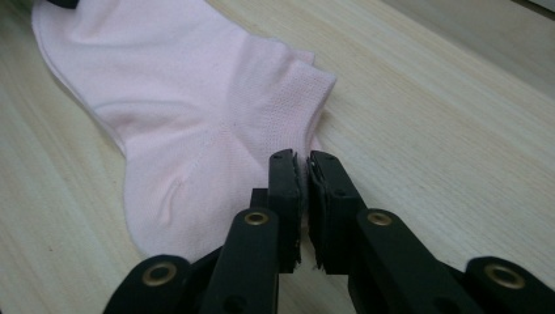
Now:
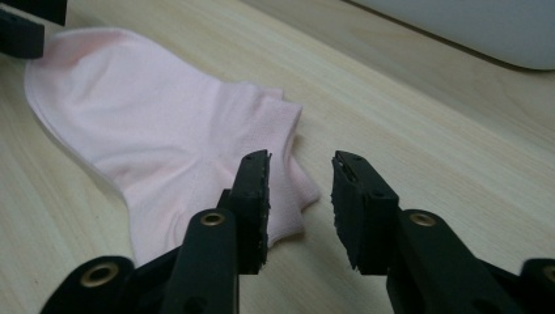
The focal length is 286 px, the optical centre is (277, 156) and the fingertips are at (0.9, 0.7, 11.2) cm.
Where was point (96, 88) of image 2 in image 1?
[106, 23]
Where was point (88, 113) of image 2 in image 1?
[94, 50]
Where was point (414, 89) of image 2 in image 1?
[477, 56]
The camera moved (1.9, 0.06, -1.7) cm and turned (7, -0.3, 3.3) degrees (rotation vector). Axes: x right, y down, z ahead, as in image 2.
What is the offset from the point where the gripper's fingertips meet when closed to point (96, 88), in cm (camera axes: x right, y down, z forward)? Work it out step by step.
Match in image 1: (106, 23)
Lens distortion: small, but the parallax is too slight for a reliable depth
Depth: about 17.1 cm
Right of the camera = (x - centre x) * depth / focal length = (96 - 277) * 17.1 / 286 = -10.8 cm
Down from the camera = (y - centre y) * depth / focal length = (88 - 156) * 17.1 / 286 = -4.1 cm
Offset = (right, down, depth) - fingertips = (-10.8, -4.1, 17.1) - (0.9, 0.7, 11.2) = (-11.7, -4.8, 5.9) cm
Between the fingers? no
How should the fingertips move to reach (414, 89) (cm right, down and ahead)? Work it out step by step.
Match in image 1: (477, 56)
Lens distortion: small
Without the rotation = (477, 56) rotated by (-7, 0.3, -3.3) degrees = (467, 83)
Disparity in x = 467 - 414 = 53 px
Pixels from centre = 467 - 277 = 190 px
Depth = (focal length * move right - pixels from centre * move ahead) / disparity = (286 * 1.9 - 190 * (-1.7)) / 53 = (543.4 - (-323)) / 53 = 866.4 / 53 = 16.3 cm
Right of the camera = (x - centre x) * depth / focal length = (414 - 277) * 16.3 / 286 = 7.8 cm
Down from the camera = (y - centre y) * depth / focal length = (89 - 156) * 16.3 / 286 = -3.8 cm
Offset = (right, down, depth) - fingertips = (7.8, -3.8, 16.3) - (0.9, 0.7, 11.2) = (6.9, -4.5, 5.1) cm
Between the fingers? no
